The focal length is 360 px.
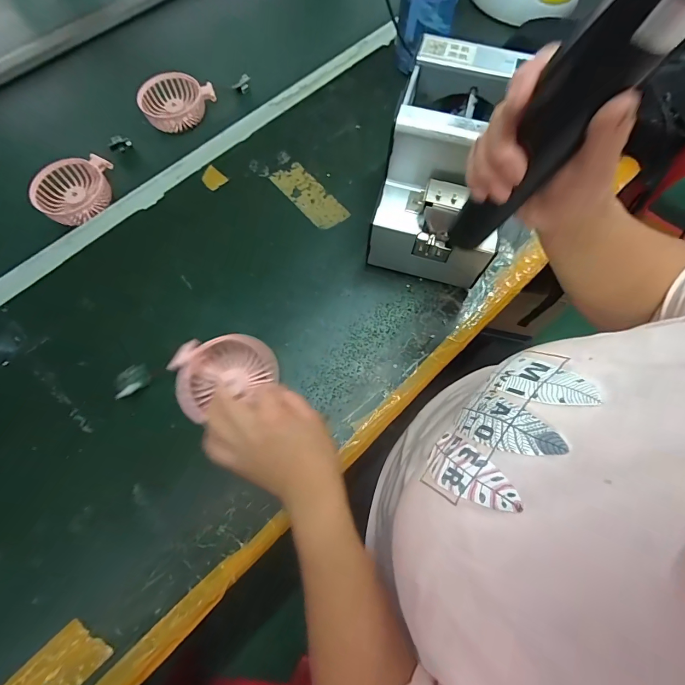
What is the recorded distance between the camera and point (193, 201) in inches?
17.94

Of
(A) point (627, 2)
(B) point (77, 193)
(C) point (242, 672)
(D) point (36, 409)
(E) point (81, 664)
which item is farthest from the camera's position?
(C) point (242, 672)

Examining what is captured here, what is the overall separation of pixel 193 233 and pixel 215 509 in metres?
0.310

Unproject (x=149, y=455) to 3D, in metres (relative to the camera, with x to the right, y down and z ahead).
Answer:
(-0.193, 0.113, 0.361)

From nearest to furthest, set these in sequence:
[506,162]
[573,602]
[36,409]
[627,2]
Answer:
[627,2] → [573,602] → [506,162] → [36,409]

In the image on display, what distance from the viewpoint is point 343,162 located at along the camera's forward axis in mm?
476

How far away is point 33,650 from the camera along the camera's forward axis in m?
0.307

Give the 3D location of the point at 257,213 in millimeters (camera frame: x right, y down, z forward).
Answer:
(-106, -161, 452)

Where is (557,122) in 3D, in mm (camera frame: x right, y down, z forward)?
(124, -126, 208)

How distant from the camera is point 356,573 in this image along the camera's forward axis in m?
0.303

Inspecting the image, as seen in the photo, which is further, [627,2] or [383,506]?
[383,506]

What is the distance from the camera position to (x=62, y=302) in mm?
410

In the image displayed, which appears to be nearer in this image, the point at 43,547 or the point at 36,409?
the point at 43,547

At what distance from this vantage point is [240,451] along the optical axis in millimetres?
317

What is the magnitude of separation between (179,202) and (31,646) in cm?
46.3

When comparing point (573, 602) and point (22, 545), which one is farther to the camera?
point (22, 545)

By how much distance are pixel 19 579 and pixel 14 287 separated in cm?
30.5

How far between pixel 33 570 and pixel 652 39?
22.07 inches

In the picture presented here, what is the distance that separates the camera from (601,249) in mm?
278

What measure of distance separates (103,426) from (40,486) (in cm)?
7.4

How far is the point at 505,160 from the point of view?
0.223m

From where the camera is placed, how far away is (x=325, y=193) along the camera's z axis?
0.460 m
